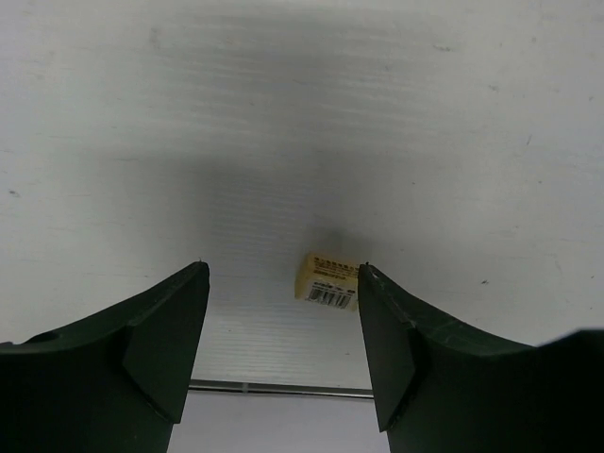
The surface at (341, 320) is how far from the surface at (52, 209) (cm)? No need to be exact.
16 cm
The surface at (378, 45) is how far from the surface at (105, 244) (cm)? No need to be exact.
15 cm
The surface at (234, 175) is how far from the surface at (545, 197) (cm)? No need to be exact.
14 cm
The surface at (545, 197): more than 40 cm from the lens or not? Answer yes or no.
No
